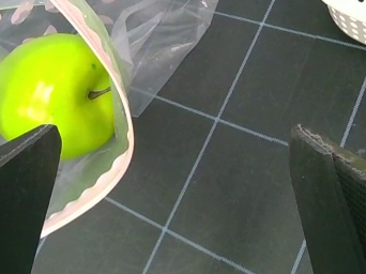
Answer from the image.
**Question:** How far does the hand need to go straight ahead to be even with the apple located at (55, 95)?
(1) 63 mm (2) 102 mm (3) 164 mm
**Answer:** (1)

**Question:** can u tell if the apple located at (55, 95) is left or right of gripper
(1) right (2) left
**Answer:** (2)

